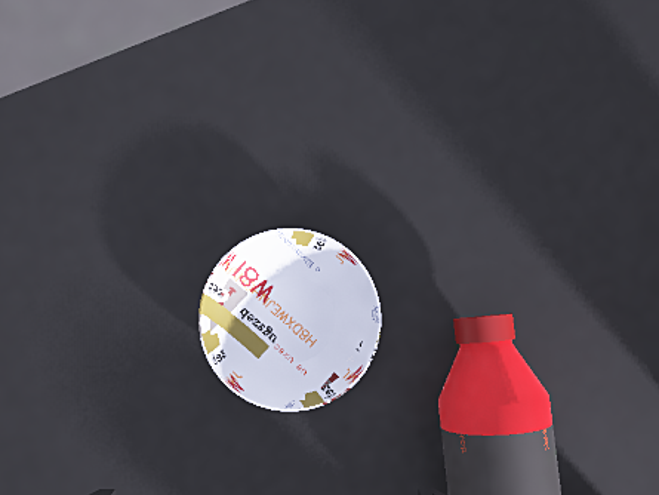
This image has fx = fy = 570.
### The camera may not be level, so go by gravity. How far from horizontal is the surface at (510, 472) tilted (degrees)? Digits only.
6

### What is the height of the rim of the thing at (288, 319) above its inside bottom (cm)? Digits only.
3

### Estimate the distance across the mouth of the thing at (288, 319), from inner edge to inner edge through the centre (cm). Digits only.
10

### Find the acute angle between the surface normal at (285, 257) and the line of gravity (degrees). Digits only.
36

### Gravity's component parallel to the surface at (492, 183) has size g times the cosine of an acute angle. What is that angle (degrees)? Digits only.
90

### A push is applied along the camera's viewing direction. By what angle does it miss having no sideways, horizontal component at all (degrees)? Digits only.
7

